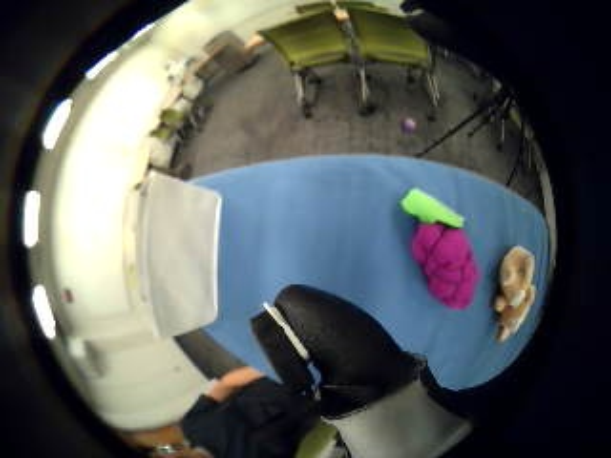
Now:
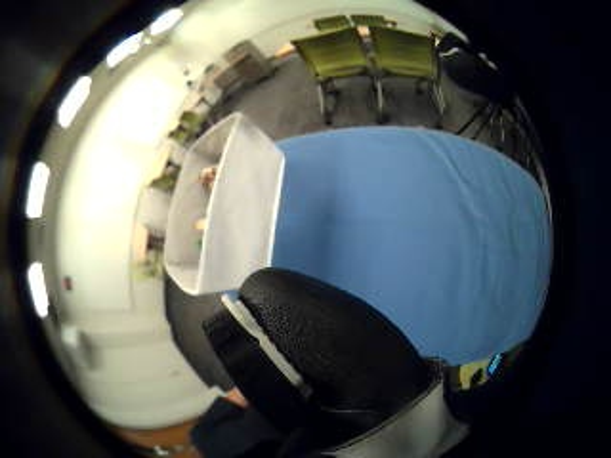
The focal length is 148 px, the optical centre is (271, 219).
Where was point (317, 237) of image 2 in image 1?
[248, 292]
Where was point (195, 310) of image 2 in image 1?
hidden
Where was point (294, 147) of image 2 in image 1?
[232, 188]
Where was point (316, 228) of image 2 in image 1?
[247, 284]
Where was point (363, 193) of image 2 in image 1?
[289, 260]
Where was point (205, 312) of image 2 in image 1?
hidden
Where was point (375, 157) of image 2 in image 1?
[309, 215]
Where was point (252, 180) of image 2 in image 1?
[182, 243]
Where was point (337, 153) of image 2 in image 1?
[268, 204]
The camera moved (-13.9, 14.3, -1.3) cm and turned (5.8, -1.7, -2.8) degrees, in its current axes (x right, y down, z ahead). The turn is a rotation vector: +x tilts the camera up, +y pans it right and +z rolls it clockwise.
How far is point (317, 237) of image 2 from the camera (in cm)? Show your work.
Same point in image 1: (248, 292)
Lens distortion: too large to triangulate
Estimated depth ≈ 28.4 cm
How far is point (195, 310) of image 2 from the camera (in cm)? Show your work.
Same point in image 1: hidden, so can't triangulate
Estimated depth ≈ 168.0 cm
